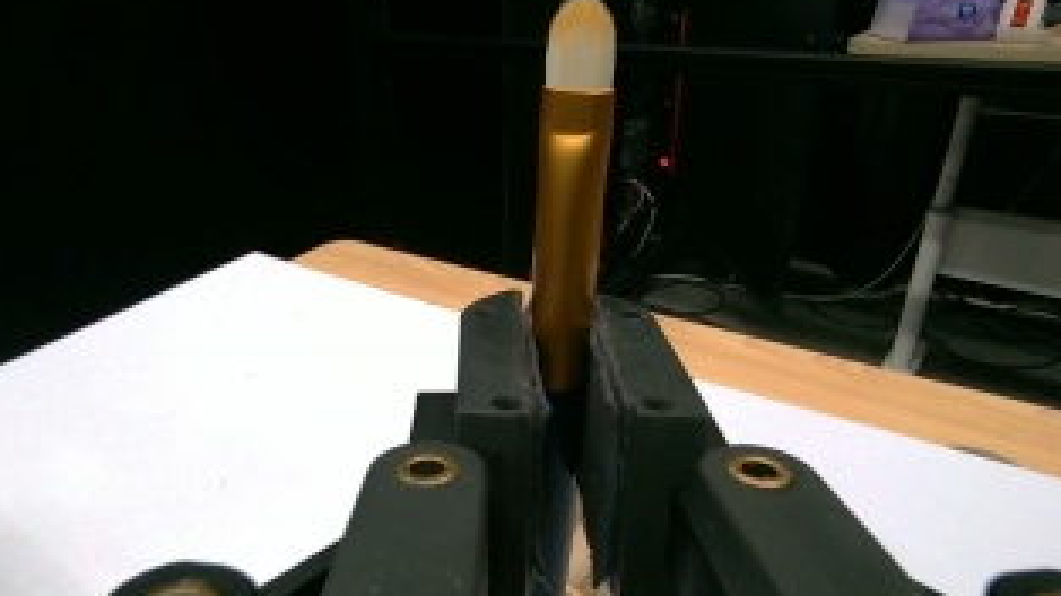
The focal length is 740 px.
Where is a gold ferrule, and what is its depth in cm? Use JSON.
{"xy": [574, 120], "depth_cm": 8.8}
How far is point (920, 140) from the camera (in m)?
1.539
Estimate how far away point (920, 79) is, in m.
0.908
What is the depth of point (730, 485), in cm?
6.9
